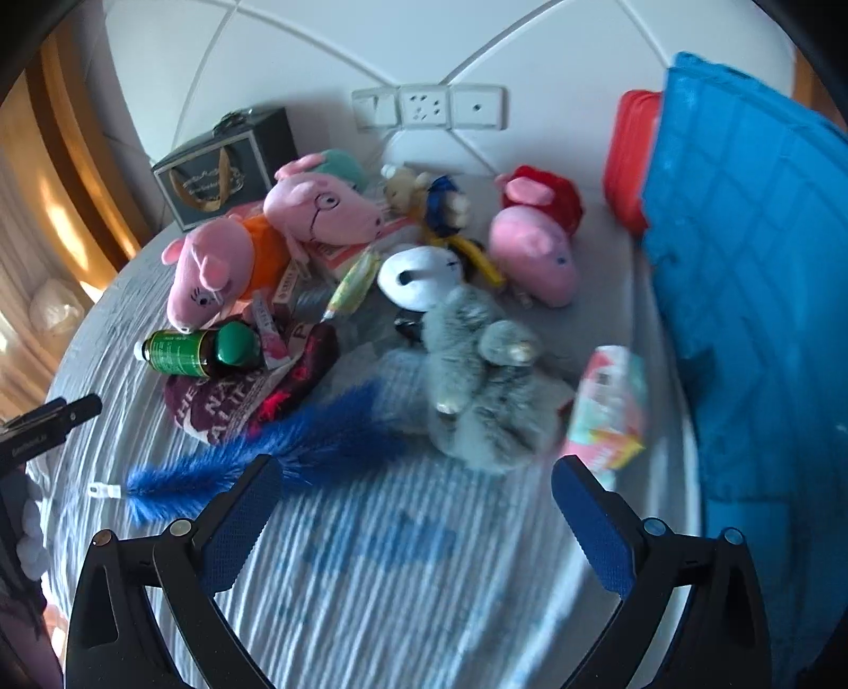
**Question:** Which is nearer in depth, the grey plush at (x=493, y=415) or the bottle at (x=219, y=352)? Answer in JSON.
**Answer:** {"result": "grey plush"}

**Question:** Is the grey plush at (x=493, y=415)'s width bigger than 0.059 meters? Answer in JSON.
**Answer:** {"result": true}

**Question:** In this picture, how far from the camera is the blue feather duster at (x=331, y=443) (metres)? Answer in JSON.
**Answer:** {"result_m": 0.239}

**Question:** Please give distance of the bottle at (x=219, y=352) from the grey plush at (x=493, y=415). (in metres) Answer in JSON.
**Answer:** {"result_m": 0.249}

